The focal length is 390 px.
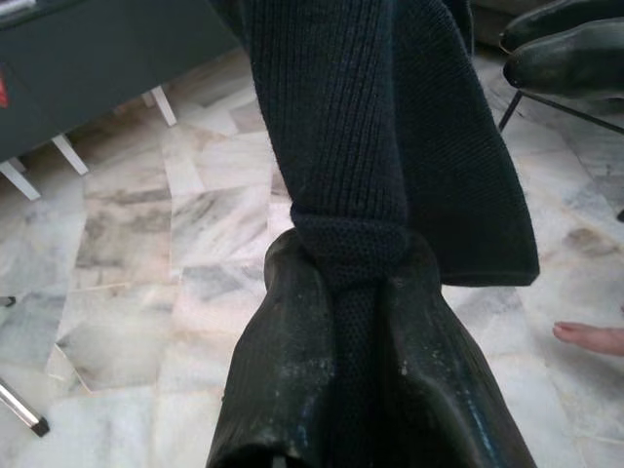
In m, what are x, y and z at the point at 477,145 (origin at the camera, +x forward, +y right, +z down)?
(0.106, 0.044, -0.024)

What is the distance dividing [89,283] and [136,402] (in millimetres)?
415

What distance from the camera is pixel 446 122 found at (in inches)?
3.99

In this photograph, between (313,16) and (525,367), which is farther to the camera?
(525,367)

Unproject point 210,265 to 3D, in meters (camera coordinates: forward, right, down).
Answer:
(1.076, -0.287, 0.083)

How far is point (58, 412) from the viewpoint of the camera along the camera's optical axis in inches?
34.41

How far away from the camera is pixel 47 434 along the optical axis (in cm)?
84.7

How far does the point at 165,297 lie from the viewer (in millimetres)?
1030

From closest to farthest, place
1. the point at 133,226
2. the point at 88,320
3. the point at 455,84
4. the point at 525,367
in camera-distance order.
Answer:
the point at 455,84 < the point at 525,367 < the point at 88,320 < the point at 133,226

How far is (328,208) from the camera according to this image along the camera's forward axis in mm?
70

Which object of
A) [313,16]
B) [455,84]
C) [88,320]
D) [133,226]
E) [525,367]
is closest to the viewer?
[313,16]

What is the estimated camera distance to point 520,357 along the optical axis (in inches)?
32.22

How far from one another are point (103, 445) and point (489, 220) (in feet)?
3.174

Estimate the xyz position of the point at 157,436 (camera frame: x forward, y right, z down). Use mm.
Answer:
(812, -328, 419)

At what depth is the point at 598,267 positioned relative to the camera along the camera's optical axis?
91.6cm

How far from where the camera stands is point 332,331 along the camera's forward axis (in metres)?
0.063

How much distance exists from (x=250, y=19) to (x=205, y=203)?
121.4 cm

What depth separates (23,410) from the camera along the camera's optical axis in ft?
2.724

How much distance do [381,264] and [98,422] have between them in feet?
3.280

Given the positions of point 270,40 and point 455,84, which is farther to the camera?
point 455,84

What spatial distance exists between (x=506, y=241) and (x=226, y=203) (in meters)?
1.161

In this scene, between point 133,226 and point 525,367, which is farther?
point 133,226

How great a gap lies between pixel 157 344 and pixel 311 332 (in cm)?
99.5
